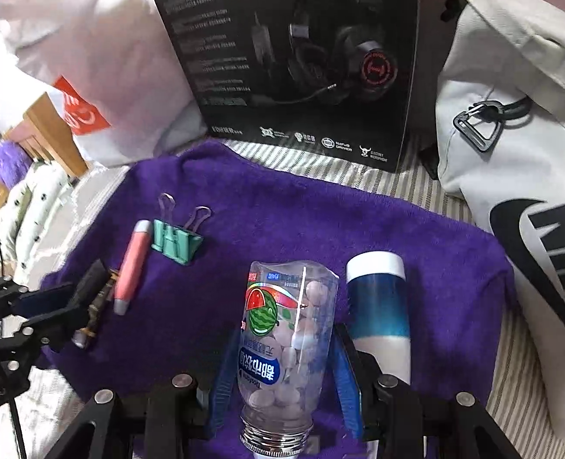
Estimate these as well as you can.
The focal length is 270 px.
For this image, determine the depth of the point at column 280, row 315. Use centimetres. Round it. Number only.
9
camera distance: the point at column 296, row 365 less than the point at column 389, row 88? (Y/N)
Y
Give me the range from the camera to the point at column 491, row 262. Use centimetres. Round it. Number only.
13
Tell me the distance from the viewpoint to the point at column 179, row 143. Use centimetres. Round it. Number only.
30
